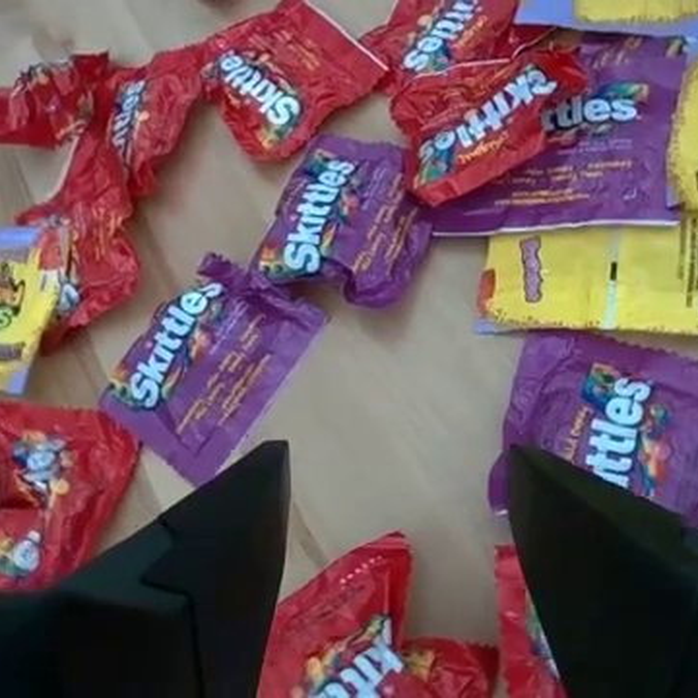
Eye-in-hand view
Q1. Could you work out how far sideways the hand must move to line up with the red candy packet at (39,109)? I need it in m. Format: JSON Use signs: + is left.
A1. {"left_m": 0.162}

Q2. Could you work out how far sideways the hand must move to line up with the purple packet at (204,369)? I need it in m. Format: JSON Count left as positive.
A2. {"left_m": 0.064}

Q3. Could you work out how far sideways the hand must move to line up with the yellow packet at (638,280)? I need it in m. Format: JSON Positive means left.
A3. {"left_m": -0.089}

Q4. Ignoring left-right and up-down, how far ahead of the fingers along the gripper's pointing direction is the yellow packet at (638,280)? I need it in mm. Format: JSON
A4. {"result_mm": 110}

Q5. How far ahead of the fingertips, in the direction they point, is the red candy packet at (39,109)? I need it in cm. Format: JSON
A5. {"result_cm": 24.1}

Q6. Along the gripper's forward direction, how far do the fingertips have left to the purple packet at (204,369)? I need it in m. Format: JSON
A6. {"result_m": 0.134}

